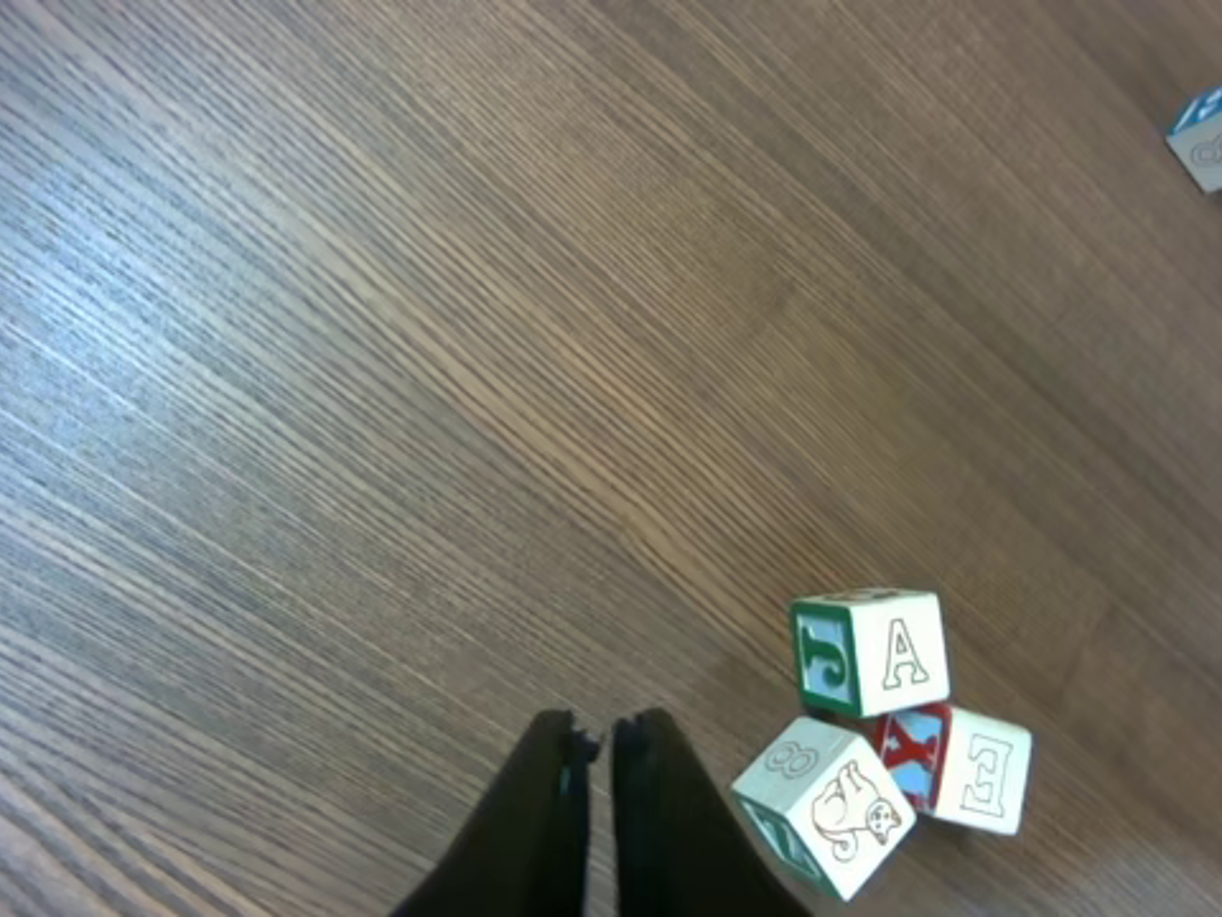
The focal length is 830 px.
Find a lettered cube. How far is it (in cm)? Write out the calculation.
Location: (869, 632)
Opposite edges: (795, 664), (944, 641)
Size in pixels = sqrt((944 - 795)^2 + (664 - 641)^2) = 151 px
Physical size ≈ 4.1 cm
Distance from the camera = focal length * physical size / size in pixels = 830 * 4.1 / 151 = 22.5 cm
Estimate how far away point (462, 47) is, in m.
0.230
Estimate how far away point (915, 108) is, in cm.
28.9
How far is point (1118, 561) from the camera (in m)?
0.300
